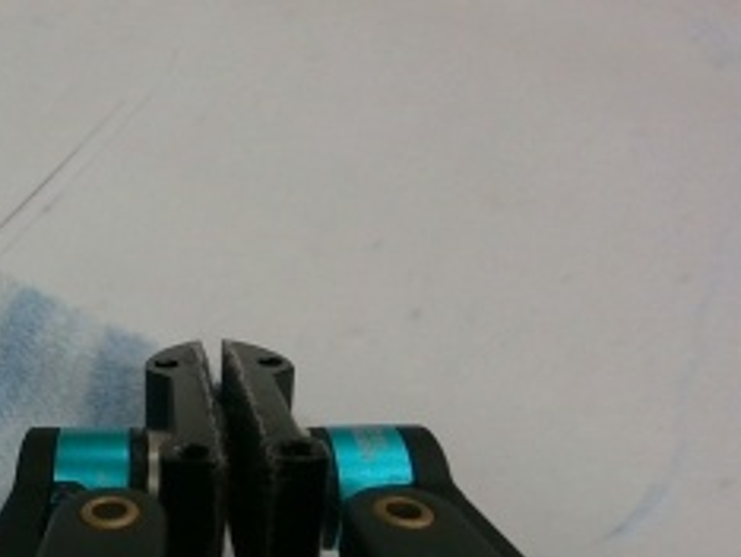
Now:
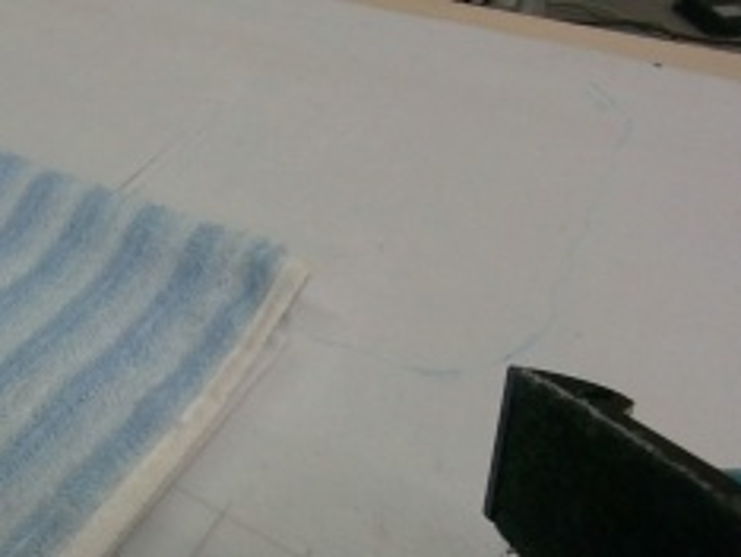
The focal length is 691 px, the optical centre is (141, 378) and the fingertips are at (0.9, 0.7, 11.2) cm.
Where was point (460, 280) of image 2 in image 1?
[540, 375]
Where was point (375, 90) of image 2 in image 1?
[396, 32]
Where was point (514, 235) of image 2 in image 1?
[614, 291]
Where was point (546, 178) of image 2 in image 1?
[651, 186]
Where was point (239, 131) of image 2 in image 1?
[197, 106]
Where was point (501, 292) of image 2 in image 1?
[604, 399]
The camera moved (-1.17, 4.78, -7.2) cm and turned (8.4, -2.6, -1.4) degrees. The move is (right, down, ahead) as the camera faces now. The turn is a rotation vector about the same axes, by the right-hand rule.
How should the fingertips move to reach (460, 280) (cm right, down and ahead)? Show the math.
In image 1: (540, 375)
Lens distortion: small
With the camera's turn undone = (540, 375) rotated by (-8.4, 2.6, 1.4) degrees = (587, 489)
Shift in y = 489 - 280 = 209 px
Pixels from centre = 489 - 378 = 111 px
Depth = (focal length * move down - pixels from centre * move ahead) / shift = (691 * 4.78 - 111 * (-7.2)) / 209 = (3302.98 - (-799.2)) / 209 = 4102.18 / 209 = 19.6 cm
Right of the camera = (x - centre x) * depth / focal length = (460 - 141) * 19.6 / 691 = 9.0 cm
Down from the camera = (y - centre y) * depth / focal length = (280 - 378) * 19.6 / 691 = -2.8 cm
Offset = (right, down, depth) - fingertips = (9.0, -2.8, 19.6) - (0.9, 0.7, 11.2) = (8.1, -3.5, 8.4) cm
Between the fingers? no
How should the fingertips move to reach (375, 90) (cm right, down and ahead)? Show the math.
In image 1: (396, 32)
Lens distortion: small
With the camera's turn undone = (396, 32) rotated by (-8.4, 2.6, 1.4) degrees = (423, 152)
Shift in y = 152 - 90 = 62 px
Pixels from centre = 152 - 378 = -226 px
Depth = (focal length * move down - pixels from centre * move ahead) / shift = (691 * 4.78 - (-226) * (-7.2)) / 62 = (3302.98 - 1627.2) / 62 = 1675.78 / 62 = 27.0 cm
Right of the camera = (x - centre x) * depth / focal length = (375 - 141) * 27.0 / 691 = 9.1 cm
Down from the camera = (y - centre y) * depth / focal length = (90 - 378) * 27.0 / 691 = -11.3 cm
Offset = (right, down, depth) - fingertips = (9.1, -11.3, 27.0) - (0.9, 0.7, 11.2) = (8.2, -12.0, 15.8) cm
Between the fingers? no
